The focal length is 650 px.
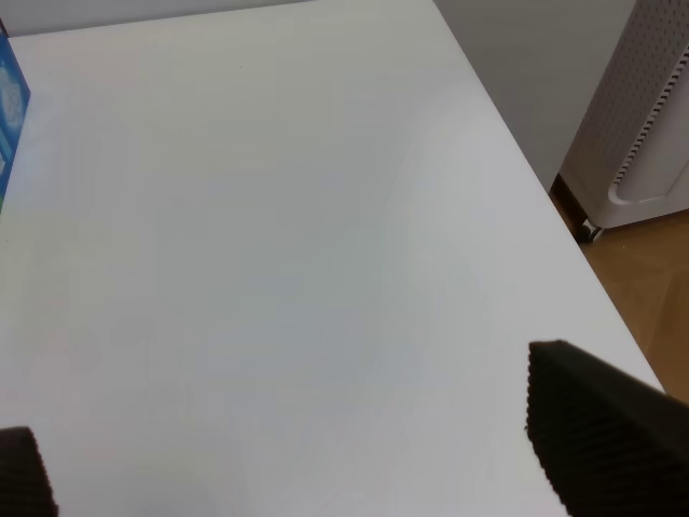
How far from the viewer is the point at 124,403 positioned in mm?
319

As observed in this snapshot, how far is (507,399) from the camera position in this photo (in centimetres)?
32.0

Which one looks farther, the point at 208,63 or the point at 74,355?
the point at 208,63

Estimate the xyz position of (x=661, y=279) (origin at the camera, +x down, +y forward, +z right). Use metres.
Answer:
(0.042, 1.358, 0.655)

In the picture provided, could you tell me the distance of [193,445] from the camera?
0.305m

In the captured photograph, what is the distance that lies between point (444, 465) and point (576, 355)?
0.694ft

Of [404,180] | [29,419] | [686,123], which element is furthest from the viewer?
[686,123]

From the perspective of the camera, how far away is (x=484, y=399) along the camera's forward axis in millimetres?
320

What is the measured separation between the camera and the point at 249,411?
1.037 feet

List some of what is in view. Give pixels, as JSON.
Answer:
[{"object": "white perforated cabinet", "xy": [658, 108]}]

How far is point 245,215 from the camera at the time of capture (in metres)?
0.404

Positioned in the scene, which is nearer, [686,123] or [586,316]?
[586,316]

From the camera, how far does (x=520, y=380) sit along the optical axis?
0.326 m

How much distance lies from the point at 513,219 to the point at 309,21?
0.864 ft

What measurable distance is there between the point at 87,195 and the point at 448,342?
24.3 centimetres

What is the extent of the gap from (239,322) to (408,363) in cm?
9.3

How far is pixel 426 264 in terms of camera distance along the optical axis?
377 millimetres

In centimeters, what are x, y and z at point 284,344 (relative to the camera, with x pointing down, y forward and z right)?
(4.5, 34.1, -3.2)
